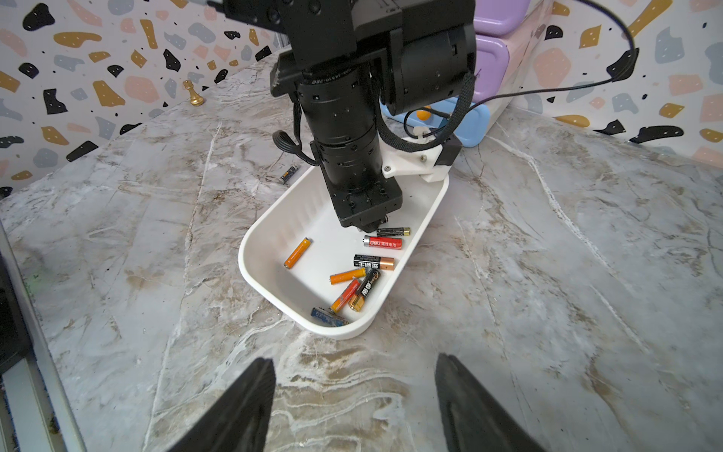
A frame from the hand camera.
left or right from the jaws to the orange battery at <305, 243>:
left
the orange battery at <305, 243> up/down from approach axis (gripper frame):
8 centimetres down
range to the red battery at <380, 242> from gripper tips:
23 centimetres
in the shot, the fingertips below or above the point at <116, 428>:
above
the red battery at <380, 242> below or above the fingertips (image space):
above
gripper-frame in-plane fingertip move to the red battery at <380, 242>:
3 centimetres right / 7 centimetres down
